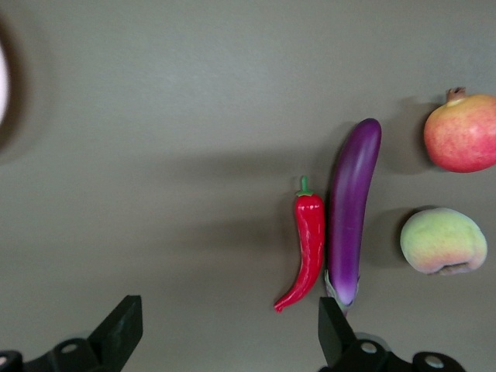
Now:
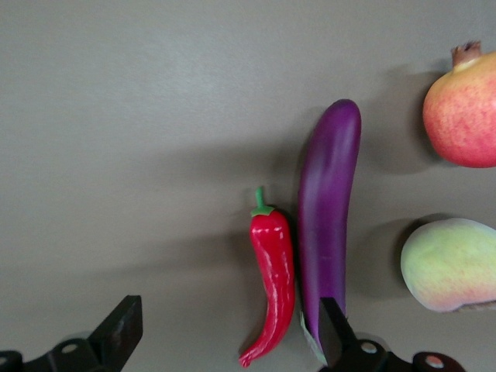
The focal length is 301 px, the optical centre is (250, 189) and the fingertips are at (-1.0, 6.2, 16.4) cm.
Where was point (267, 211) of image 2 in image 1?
[310, 193]
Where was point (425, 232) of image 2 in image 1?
[419, 216]
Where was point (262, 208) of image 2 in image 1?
[306, 191]
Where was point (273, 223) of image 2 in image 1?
[314, 202]
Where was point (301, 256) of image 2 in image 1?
[330, 227]
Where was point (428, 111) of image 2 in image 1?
[427, 131]
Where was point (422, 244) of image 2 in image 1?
[417, 224]
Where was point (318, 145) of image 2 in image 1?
[350, 149]
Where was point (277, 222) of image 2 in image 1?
[316, 201]
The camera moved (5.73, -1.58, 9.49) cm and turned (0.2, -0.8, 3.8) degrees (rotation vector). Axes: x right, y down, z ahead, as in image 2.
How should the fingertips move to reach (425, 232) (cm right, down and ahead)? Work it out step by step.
Same point in image 1: (419, 216)
Lens distortion: small
Without the rotation = (419, 216) rotated by (-0.2, 0.8, -3.8) degrees = (426, 206)
Parallax in y = 206 − 232 = -26 px
Pixels from centre = 206 − 189 = 17 px
Depth = (focal length × move down − pixels from centre × move ahead) / parallax = (301 × (-1.58) − 17 × 9.49) / (-26) = (-475.58 − 161.33) / (-26) = -636.91 / (-26) = 24.5 cm
Right of the camera ≈ 14.4 cm
Down from the camera ≈ 3.5 cm
Offset = (right, down, depth) − fingertips = (14.4, 3.5, 24.5) − (-1.0, 6.2, 16.4) = (15.4, -2.7, 8.1) cm
Between the fingers? no
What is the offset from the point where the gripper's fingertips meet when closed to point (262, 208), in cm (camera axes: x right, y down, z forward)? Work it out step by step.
Same point in image 1: (306, 191)
Lens distortion: small
Without the rotation = (306, 191) rotated by (-0.2, 0.8, -3.8) degrees = (310, 188)
Parallax in x = 310 − 262 = 48 px
Pixels from centre = 310 − 250 = 60 px
Depth = (focal length × move right − pixels from centre × move ahead) / parallax = (301 × 5.73 − 60 × 9.49) / 48 = (1724.73 − 569.4) / 48 = 1155.33 / 48 = 24.1 cm
Right of the camera = (x − centre x) × depth / focal length = (262 − 250) × 24.1 / 301 = 1.0 cm
Down from the camera = (y − centre y) × depth / focal length = (208 − 189) × 24.1 / 301 = 1.5 cm
Offset = (right, down, depth) − fingertips = (1.0, 1.5, 24.1) − (-1.0, 6.2, 16.4) = (2.0, -4.7, 7.7) cm
Between the fingers? no
